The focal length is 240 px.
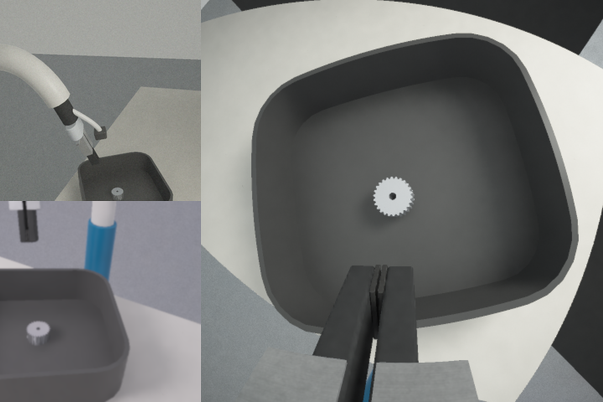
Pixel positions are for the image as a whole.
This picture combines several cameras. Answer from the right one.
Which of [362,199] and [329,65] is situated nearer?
[329,65]

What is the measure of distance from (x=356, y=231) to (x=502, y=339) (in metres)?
0.212

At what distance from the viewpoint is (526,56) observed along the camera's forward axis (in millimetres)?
266

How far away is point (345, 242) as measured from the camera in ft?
0.876

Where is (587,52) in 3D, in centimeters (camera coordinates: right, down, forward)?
(125.1, -100.0, 105.6)

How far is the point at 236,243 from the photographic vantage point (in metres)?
0.296

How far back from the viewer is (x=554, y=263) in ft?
0.586

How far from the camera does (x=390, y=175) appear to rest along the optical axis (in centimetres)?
26.9

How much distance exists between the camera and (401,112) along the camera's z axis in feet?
0.909

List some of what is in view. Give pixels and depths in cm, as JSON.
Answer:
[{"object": "gear", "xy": [388, 192], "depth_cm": 24.4}, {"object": "bin", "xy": [454, 165], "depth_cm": 26.0}]

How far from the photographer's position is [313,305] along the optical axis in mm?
234

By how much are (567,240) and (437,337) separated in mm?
173

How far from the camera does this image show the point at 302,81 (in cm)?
22.7

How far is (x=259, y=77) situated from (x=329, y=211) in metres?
0.288

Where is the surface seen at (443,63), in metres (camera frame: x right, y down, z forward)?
(0.048, -0.159, 0.243)

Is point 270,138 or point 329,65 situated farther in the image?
point 270,138

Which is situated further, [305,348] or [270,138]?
[305,348]

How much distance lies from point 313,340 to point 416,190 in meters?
1.240
